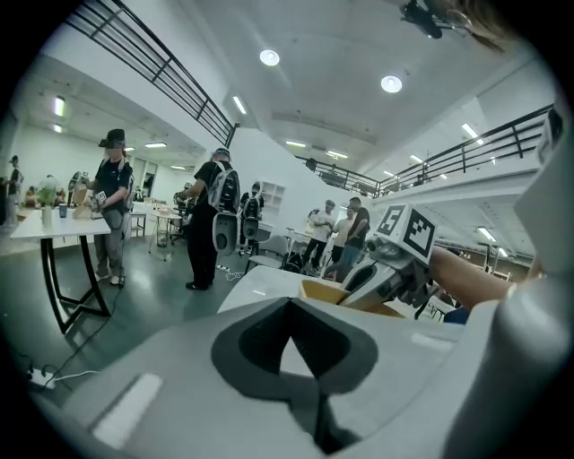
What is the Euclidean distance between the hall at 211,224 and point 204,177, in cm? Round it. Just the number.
47
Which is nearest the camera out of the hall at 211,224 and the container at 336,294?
container
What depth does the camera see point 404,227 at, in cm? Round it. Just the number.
14
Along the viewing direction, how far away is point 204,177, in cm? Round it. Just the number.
112
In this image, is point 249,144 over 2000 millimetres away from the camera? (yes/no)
Yes.
